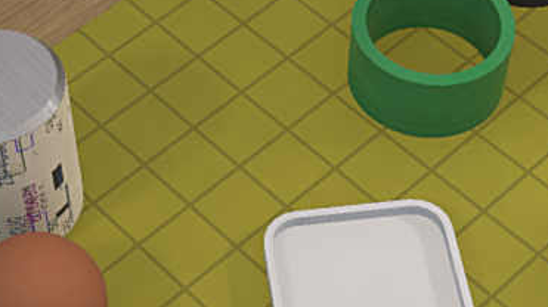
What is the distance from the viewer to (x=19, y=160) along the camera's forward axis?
721 millimetres

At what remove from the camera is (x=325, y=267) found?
78.7 cm

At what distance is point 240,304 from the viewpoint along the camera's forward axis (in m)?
0.78

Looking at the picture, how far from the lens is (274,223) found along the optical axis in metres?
0.79

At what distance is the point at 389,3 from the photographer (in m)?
0.87

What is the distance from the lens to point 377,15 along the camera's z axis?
0.86 meters
